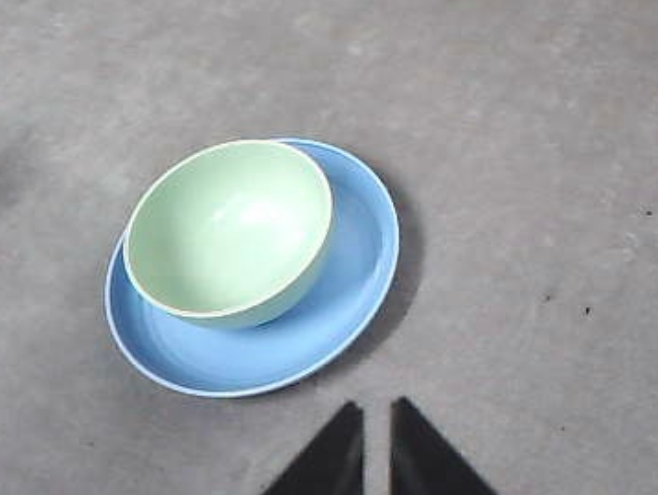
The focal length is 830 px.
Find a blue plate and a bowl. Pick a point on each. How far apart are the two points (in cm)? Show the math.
Blue plate: at (204, 361), depth ≈ 52.7 cm
Bowl: at (230, 230), depth ≈ 56.8 cm
Difference in the image plane ≈ 8.3 cm
Depth difference = 56.8 - 52.7 = 4.1 cm
Distance = √(difference in the image plane² + depth difference²) = √(8.3² + 4.1²) = 9.3 cm
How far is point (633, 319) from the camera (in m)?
0.49
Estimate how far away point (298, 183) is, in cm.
54.7
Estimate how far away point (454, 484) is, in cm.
9.4
